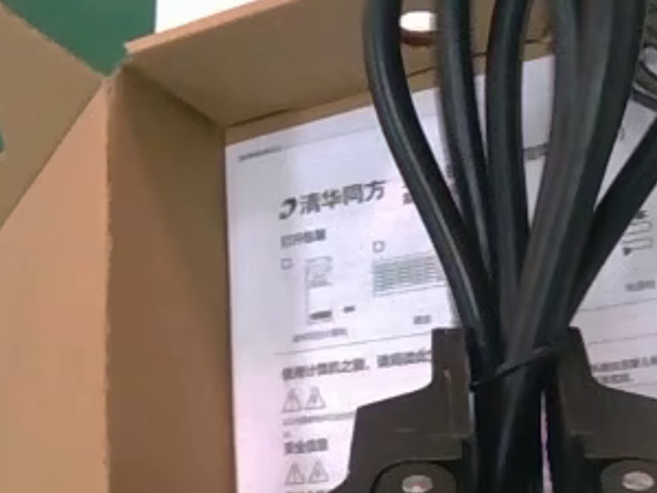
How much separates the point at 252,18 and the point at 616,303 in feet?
0.43

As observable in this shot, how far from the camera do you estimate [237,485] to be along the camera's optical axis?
299 mm

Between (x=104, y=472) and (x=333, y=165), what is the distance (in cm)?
11.8

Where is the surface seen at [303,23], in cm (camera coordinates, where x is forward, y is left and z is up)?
(28.3, 0.6, 6.3)

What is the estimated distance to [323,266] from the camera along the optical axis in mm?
305

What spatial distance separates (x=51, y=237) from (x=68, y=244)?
21 millimetres

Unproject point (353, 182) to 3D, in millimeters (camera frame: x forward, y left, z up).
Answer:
(308, -9, 20)

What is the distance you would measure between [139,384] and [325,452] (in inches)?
2.30

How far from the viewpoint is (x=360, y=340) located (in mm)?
292

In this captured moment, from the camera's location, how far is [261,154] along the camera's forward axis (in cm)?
32.8

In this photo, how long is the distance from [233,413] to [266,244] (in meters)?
0.06

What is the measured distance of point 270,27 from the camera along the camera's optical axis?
288mm

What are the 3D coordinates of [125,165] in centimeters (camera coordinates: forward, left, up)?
(30.3, 6.0, 2.4)

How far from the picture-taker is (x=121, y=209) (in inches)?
11.74

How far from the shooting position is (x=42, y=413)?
12.77 inches

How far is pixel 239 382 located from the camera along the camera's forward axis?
30.7cm

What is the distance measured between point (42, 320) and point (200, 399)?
7.1 centimetres

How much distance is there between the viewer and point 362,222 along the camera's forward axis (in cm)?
30.3
